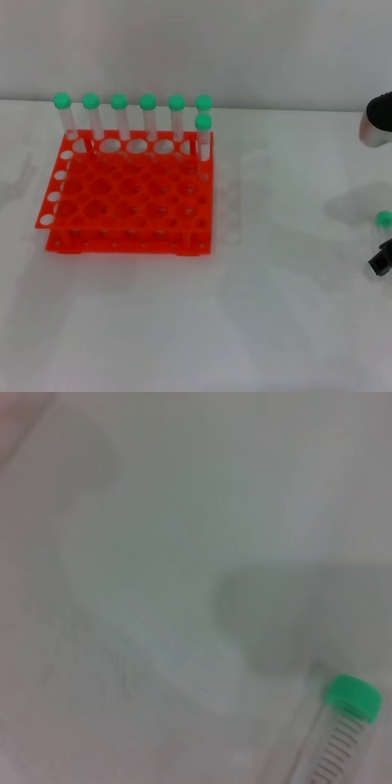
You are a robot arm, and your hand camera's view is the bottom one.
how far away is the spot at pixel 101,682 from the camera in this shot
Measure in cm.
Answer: That's 21.3 centimetres.
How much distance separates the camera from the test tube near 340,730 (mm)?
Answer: Roughly 220 millimetres from the viewpoint.
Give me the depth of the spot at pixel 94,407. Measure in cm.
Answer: Around 26.0 centimetres.
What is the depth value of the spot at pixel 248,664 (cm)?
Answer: It's about 22.4 centimetres away.
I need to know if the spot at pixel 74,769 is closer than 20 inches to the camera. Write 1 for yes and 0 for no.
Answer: 1
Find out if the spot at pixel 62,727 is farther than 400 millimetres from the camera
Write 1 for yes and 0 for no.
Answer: 0
